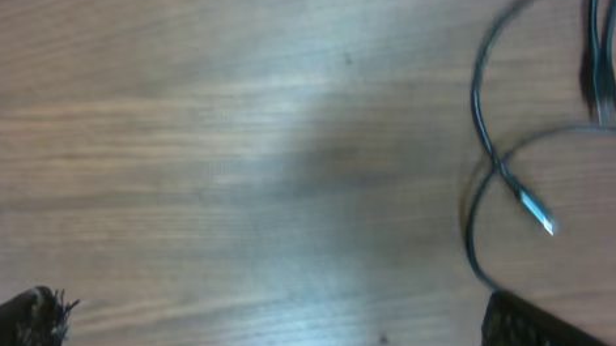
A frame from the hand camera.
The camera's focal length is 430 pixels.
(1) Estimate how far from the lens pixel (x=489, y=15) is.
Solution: 27.7 cm
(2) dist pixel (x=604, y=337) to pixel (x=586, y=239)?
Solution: 7.6 cm
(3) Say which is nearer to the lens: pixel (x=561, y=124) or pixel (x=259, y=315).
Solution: Pixel (x=561, y=124)
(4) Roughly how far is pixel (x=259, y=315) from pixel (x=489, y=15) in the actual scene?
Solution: 27.1 cm
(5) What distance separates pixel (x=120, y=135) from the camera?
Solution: 31.1 cm
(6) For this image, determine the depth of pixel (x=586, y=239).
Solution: 30.5 cm
